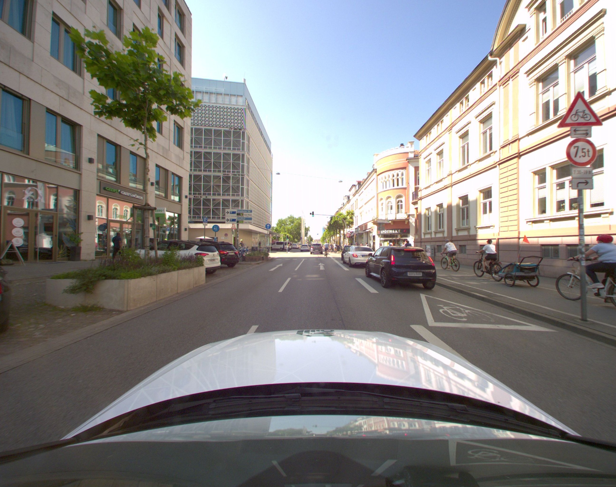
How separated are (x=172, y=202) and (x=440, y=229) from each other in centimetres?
2380

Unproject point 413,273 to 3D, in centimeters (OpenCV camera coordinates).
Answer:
(338, 105, 770)

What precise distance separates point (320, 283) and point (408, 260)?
3.23m

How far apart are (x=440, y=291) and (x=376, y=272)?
2.46 m

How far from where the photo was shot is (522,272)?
7820 mm

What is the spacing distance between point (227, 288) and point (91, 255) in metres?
11.6

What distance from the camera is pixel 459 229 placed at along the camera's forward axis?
53.5 ft

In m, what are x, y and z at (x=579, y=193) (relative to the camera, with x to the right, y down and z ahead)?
(10.36, -1.84, 8.93)

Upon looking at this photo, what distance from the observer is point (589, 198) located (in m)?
8.79

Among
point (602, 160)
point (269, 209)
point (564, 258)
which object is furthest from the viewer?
point (269, 209)

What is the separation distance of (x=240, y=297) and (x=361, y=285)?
14.1ft

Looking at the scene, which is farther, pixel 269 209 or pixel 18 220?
pixel 269 209

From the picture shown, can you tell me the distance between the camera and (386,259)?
27.1ft

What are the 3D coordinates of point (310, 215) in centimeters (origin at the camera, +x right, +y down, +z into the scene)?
(-23, -437, 3779)

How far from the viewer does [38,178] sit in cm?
1115

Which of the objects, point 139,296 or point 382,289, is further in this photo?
point 382,289

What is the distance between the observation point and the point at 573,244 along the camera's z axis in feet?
30.2

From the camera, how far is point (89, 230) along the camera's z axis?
13.5 m

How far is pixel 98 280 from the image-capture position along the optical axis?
5.35 m

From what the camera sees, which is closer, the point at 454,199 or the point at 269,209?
the point at 454,199

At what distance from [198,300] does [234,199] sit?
38.0 metres

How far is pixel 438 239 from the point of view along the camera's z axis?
18.9 m

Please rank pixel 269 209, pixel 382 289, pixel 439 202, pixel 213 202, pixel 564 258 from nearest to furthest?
pixel 382 289, pixel 564 258, pixel 439 202, pixel 213 202, pixel 269 209
